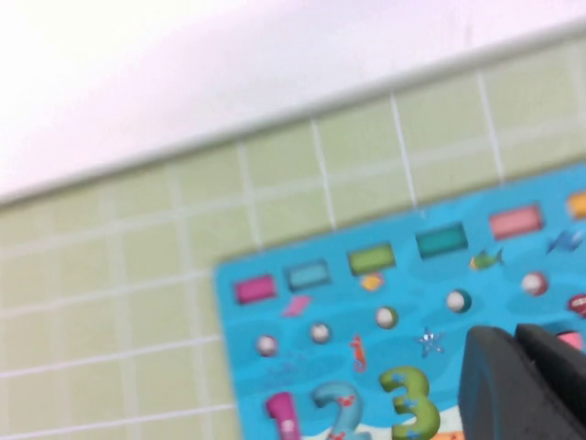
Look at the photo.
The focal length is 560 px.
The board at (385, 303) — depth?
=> 317 millimetres.
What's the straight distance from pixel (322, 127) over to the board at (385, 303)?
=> 123 millimetres.
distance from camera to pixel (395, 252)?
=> 323 millimetres.
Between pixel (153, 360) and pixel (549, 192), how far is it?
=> 260 millimetres.
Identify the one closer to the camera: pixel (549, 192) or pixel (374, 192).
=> Pixel (549, 192).
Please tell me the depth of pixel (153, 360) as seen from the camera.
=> 366 millimetres.
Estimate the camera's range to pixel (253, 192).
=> 369 millimetres.
